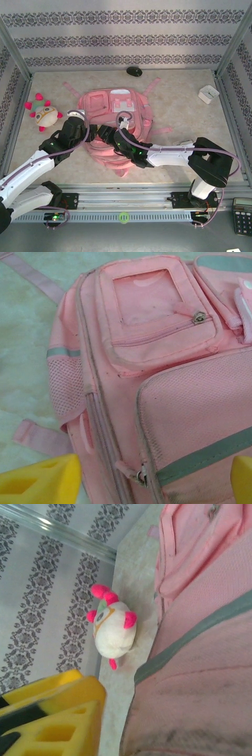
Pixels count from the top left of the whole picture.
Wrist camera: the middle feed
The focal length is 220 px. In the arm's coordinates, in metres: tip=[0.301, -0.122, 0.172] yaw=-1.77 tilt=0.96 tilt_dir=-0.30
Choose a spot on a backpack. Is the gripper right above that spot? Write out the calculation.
Backpack: pixel (201, 390)
Going straight down, the gripper lands at: (139, 483)
Gap right in the picture ~ 0.046 m
Gap up in the picture ~ 0.067 m
Picture right, in the arm's axes = (cos(yaw), sin(yaw)) = (cos(-1.77), sin(-1.77)) = (-0.198, -0.980)
Picture up, in the arm's axes = (-sin(yaw), cos(yaw)) = (0.980, -0.198)
Move = gap right * picture right + gap up * picture up = 0.046 * (-0.198, -0.980) + 0.067 * (0.980, -0.198) = (0.057, -0.058) m
Goal = tip + move = (0.301, -0.122) + (0.057, -0.058) = (0.358, -0.180) m
Distance to move = sqrt(0.057**2 + (-0.058)**2) = 0.081 m
Lined up (within 0.02 m)? 0.081 >= 0.02, so no
